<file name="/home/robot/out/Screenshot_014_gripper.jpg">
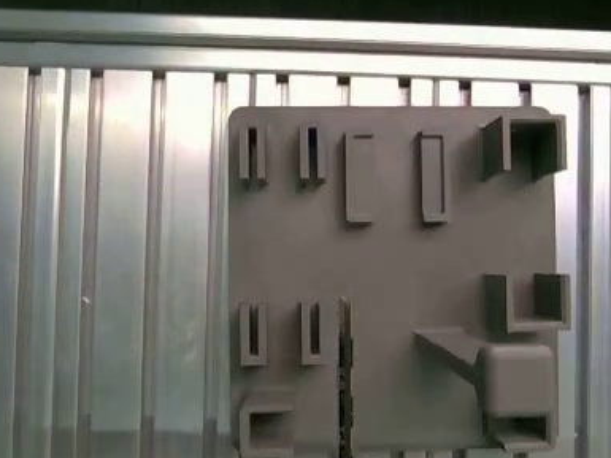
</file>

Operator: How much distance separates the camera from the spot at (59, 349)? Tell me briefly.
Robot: 39.2cm from the camera.
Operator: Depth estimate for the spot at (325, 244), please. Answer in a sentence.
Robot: The camera is 39.4cm from the spot at (325, 244).
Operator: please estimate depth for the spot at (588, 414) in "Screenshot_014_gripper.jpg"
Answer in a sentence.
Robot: I'd say 40.0cm.
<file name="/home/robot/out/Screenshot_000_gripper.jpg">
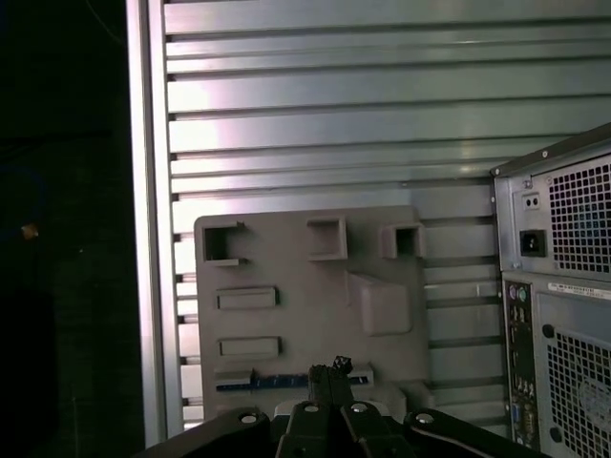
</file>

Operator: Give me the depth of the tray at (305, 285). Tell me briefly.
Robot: Approximately 36.1cm.
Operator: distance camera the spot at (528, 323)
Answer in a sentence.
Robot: The camera is 32.3cm from the spot at (528, 323).
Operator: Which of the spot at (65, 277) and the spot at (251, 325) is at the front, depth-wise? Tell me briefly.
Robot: The spot at (251, 325), it seems.
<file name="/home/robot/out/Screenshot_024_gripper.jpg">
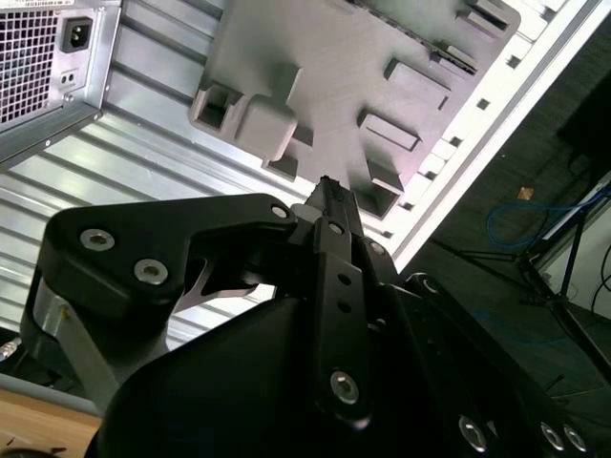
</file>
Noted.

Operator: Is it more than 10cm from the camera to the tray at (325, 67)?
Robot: yes
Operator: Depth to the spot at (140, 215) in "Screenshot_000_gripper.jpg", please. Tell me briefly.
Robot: Maybe 36.6cm.
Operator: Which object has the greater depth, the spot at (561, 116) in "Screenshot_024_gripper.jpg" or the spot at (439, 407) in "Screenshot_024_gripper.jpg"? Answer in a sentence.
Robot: That's the spot at (561, 116) in "Screenshot_024_gripper.jpg".
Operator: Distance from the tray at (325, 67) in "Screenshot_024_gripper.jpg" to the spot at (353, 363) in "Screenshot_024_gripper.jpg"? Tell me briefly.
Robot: Roughly 29.6cm in a straight line.
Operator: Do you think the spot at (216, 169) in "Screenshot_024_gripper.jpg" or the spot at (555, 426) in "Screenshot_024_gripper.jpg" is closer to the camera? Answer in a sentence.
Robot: Pretty sure it's the spot at (555, 426) in "Screenshot_024_gripper.jpg".
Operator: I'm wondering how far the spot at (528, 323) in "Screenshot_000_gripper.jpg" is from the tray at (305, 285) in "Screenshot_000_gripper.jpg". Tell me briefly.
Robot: Estimated: 19.7cm.
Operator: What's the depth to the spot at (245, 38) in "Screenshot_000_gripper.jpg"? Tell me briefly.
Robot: 37.4cm, roughly.
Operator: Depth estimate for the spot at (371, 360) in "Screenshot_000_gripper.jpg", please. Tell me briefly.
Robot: 36.0cm from the camera.
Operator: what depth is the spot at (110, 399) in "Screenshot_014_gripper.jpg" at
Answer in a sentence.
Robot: I'd say 39.1cm.
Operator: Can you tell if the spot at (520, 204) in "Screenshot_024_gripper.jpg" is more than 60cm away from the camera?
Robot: yes
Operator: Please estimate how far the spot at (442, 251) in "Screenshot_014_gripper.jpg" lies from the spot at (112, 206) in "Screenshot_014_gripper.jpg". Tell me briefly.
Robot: ~21.0cm
